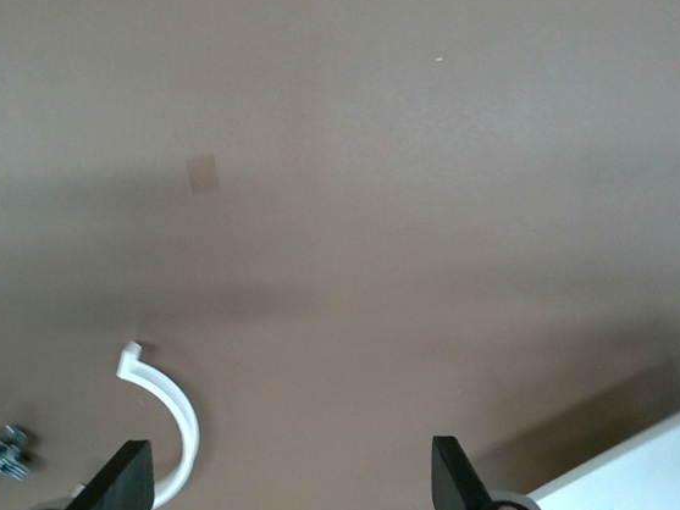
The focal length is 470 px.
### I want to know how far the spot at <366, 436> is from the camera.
Close to 47.4 cm.

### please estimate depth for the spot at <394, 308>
That's 44.4 cm.

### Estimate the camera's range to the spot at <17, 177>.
38.8 cm, roughly.

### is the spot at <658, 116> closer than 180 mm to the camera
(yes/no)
no

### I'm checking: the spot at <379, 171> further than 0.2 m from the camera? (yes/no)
yes

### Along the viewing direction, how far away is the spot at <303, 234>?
The depth is 42.1 cm.

